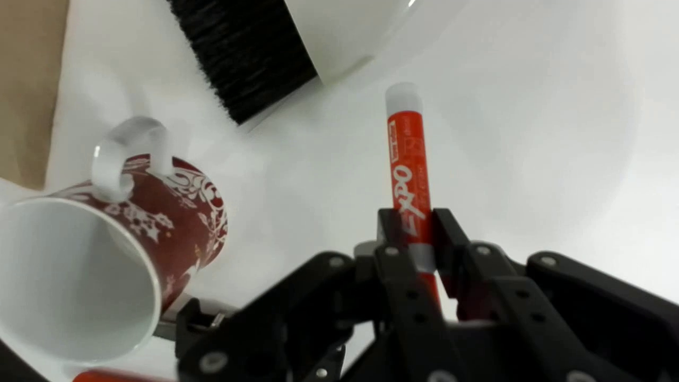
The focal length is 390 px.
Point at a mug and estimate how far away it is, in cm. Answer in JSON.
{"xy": [180, 223], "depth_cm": 21.6}
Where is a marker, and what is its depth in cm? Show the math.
Position in the image: (409, 165)
Opposite edges: (392, 200), (429, 197)
Apparent size = sqrt((429 - 392)^2 + (200 - 197)^2) = 37 px
Real size ≈ 1.6 cm
Distance = focal length * real size / apparent size = 390 * 1.6 / 37 = 16.9 cm
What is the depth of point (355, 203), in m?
0.263
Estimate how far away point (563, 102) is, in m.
0.234
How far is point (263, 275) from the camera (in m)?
0.285
